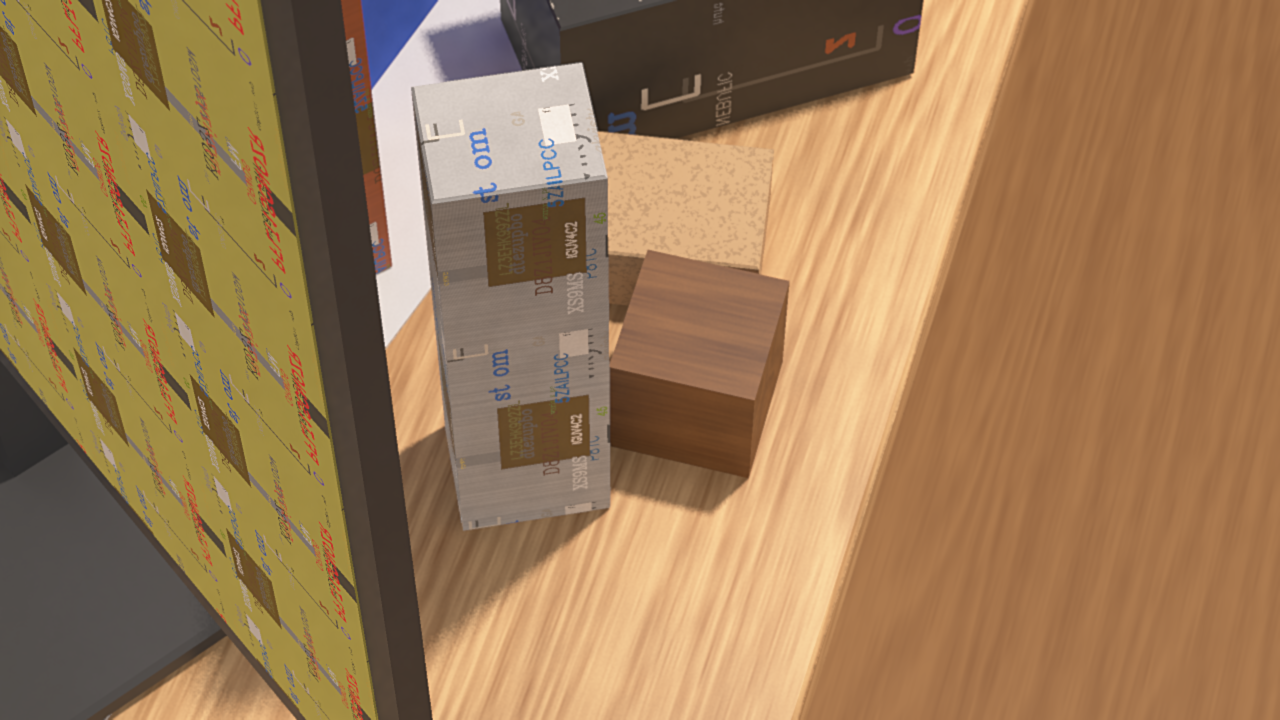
> Need depth of the spot at pixel column 538, row 443 from the camera. (in millimeters) Leave out the unit.
831
> Of the two, the spot at pixel column 819, row 64 and the box near column 519, row 290, which is closest to the camera?
box near column 519, row 290
> Work out how far the cube near column 697, row 363 is from the camera's viewpoint. (in millimeters) Leave out the unit.
847
> Find the depth of the spot at pixel column 629, row 412. (in millimeters) Leave out the unit.
864
> Can you tell how far the spot at pixel column 1106, row 647 is from the camera? (in millimeters) Leave out the unit.
1537
> Is the spot at pixel column 493, row 257 less than 300 millimeters out from the lens? Yes or no?
No.
